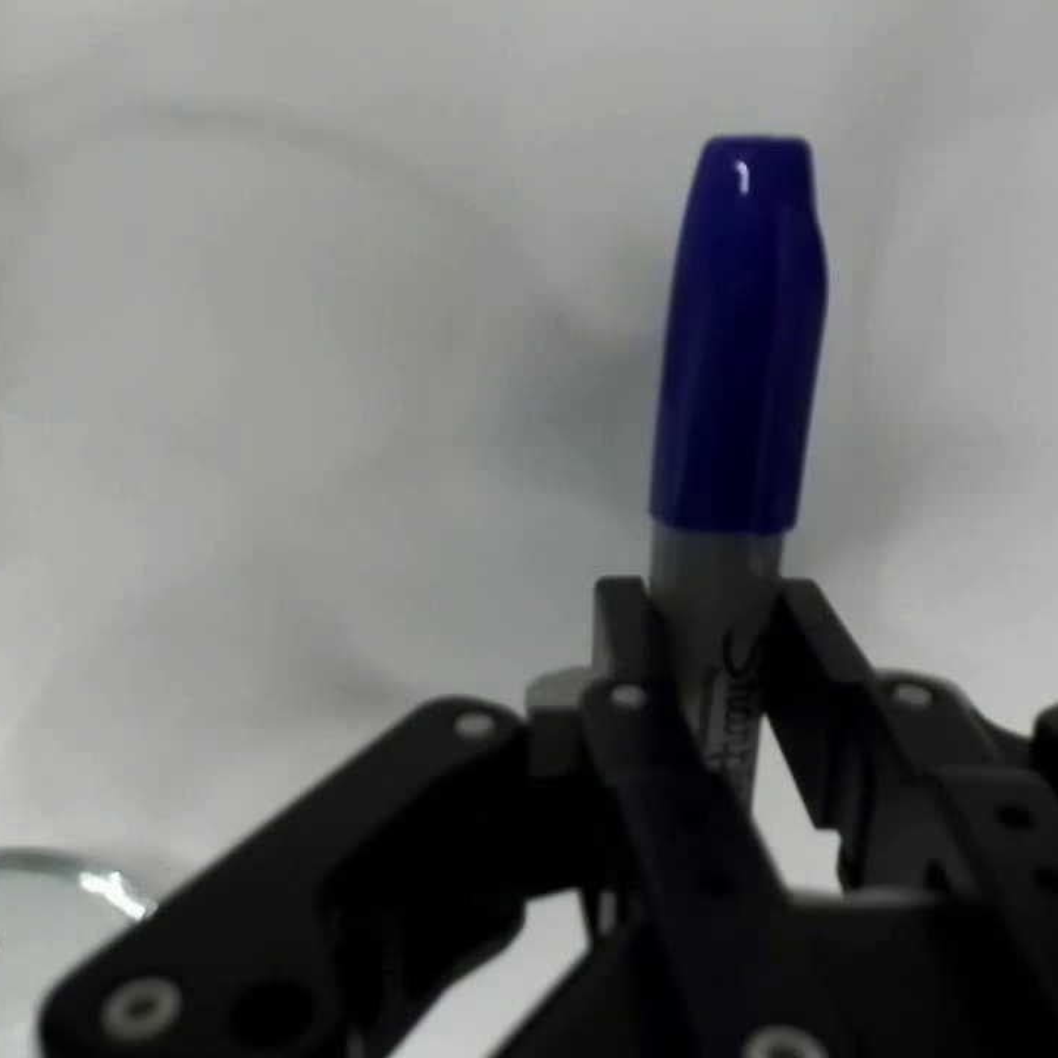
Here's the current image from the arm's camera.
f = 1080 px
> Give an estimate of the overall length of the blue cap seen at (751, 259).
Somewhere around 49 millimetres.
